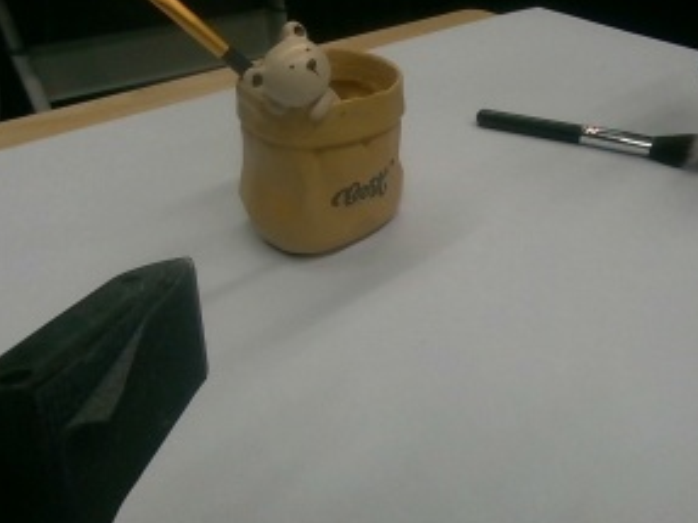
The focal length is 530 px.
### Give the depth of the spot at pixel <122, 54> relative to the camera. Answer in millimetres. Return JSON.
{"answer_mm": 1602}

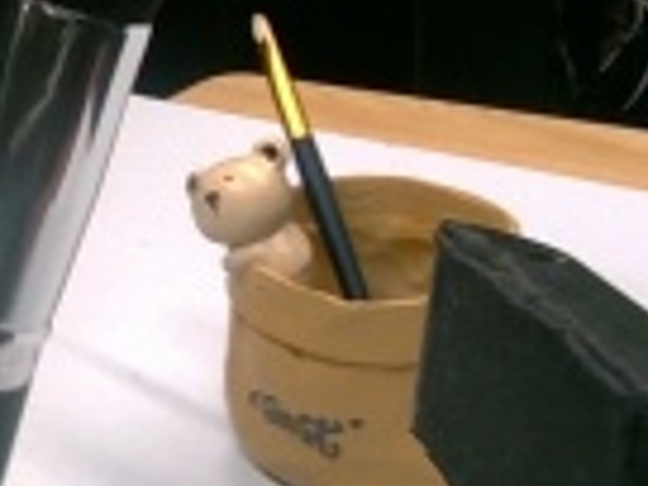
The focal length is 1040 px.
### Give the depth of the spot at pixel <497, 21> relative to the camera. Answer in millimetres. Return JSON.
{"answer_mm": 1634}

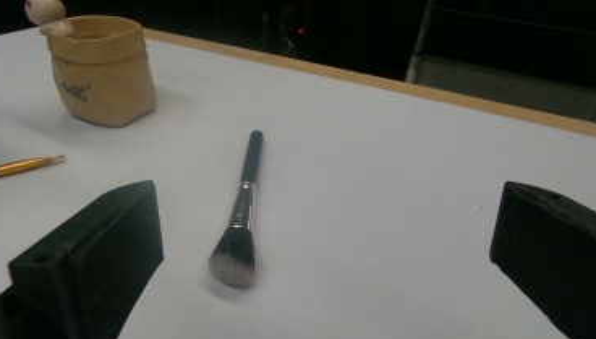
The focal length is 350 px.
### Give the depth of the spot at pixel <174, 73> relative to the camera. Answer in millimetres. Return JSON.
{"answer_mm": 425}

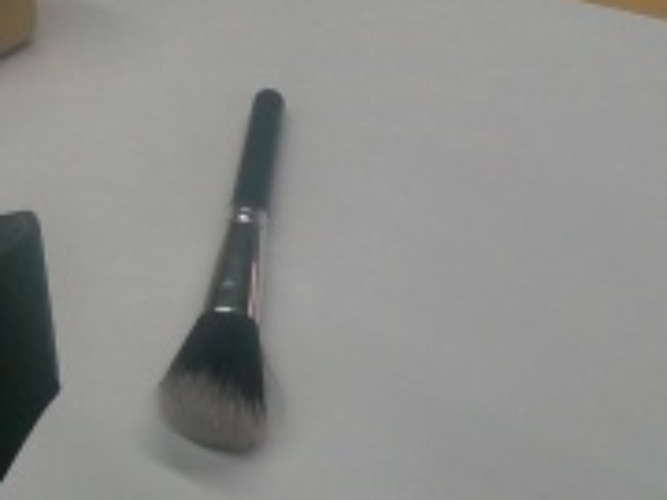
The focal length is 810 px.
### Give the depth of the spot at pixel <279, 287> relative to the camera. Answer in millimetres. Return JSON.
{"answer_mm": 228}

